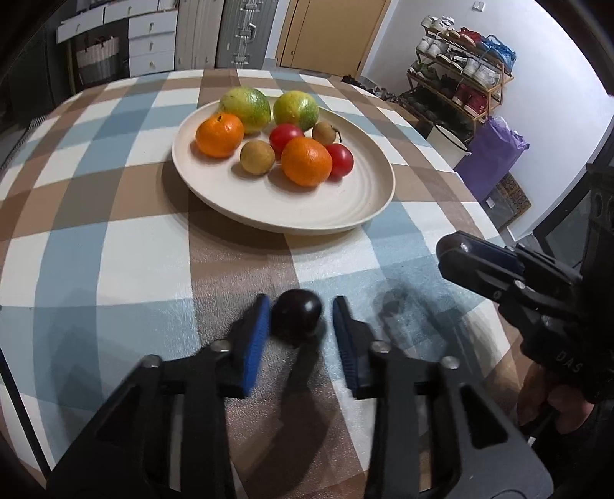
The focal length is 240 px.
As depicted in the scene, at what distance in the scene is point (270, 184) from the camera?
207 millimetres

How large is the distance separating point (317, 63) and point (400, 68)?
0.987 m

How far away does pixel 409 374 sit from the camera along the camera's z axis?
2.47 inches

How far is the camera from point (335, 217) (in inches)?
7.89

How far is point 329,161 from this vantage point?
0.197 meters

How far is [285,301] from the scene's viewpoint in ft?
0.428

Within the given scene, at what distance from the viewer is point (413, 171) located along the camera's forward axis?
307mm

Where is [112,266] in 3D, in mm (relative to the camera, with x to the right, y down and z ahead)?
(-133, 18, 128)

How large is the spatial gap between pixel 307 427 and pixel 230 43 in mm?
2069

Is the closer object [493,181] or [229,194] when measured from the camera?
[229,194]

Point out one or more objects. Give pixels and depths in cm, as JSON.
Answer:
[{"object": "shoe rack", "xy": [460, 73], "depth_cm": 100.4}, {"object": "purple bag", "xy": [487, 153], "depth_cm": 101.7}]

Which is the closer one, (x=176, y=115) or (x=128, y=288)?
(x=128, y=288)

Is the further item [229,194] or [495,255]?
[229,194]

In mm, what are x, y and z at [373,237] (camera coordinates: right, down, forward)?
(66, -4, 207)

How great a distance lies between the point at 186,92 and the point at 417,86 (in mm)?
2061

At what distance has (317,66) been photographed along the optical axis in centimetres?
230.4

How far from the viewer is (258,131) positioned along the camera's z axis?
250 millimetres

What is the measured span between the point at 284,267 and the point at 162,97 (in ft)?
1.113
